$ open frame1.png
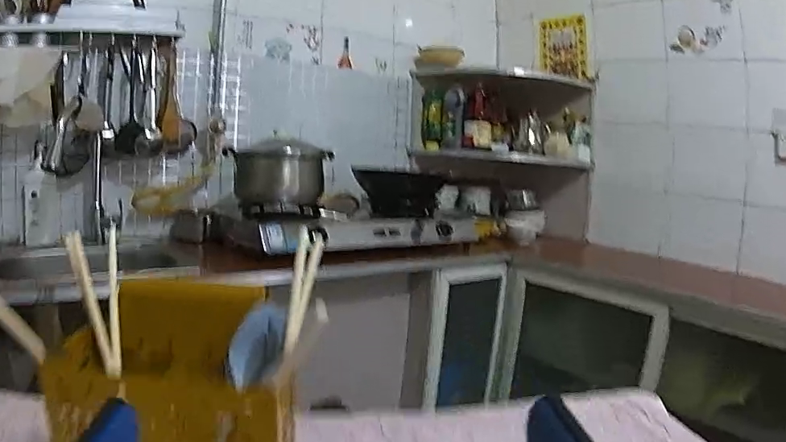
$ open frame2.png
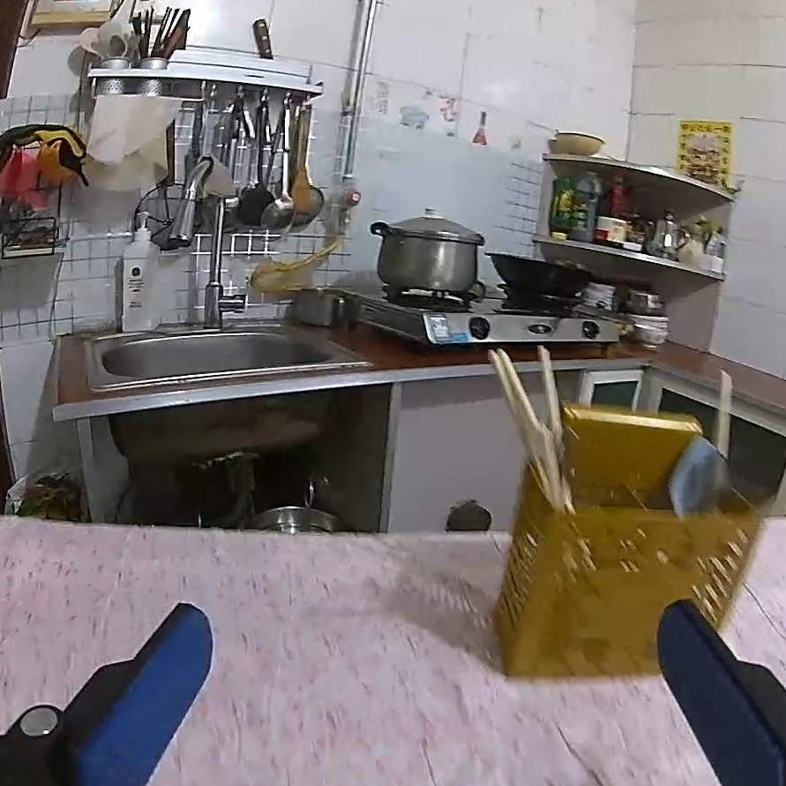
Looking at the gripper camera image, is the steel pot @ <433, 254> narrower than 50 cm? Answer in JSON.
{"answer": true}
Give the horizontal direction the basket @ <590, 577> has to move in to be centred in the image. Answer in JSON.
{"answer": "left"}
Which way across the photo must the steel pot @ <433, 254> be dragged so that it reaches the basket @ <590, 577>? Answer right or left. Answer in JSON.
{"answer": "right"}
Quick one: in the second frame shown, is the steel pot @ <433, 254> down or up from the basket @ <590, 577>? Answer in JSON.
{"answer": "up"}
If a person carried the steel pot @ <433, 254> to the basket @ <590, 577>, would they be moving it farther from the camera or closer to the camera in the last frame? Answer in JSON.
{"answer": "closer"}
